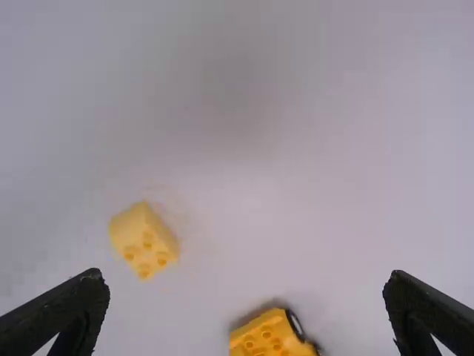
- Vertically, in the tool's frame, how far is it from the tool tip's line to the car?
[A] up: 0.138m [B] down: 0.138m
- B
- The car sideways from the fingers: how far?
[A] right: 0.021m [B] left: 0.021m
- A
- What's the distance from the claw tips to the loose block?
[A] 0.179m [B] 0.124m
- B
